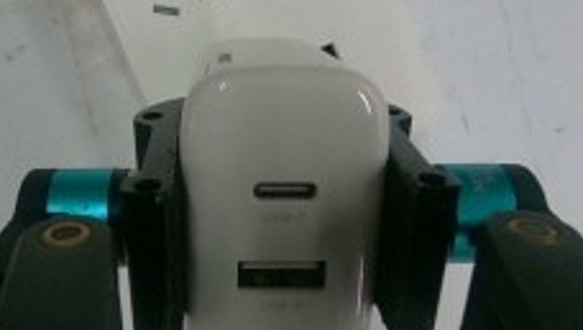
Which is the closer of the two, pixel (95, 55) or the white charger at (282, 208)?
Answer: white charger at (282, 208)
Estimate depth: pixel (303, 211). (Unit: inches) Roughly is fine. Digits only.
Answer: 4
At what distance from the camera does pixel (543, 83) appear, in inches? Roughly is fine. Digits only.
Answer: 9
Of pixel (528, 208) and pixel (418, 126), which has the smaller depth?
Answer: pixel (528, 208)
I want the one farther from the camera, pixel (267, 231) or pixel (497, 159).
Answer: pixel (497, 159)
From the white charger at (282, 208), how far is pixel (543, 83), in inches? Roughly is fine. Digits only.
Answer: 7
